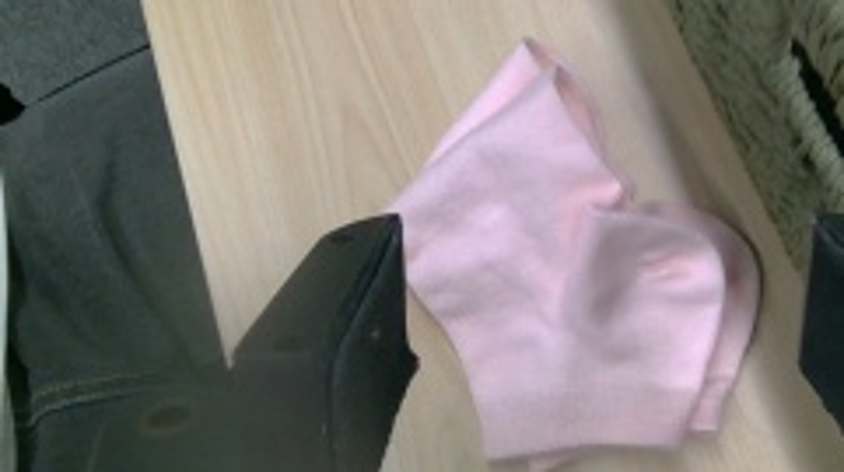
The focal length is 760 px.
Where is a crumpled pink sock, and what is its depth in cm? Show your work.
Location: (569, 277)
Edge pixels: (428, 165), (685, 428)
Size in the image = sqrt((685 - 428)^2 + (428 - 165)^2) = 368 px
Real size ≈ 12.2 cm
Depth = focal length * real size / size in the image = 760 * 12.2 / 368 = 25.2 cm
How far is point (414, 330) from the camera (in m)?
0.263
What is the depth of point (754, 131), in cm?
22.4
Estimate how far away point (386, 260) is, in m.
0.093
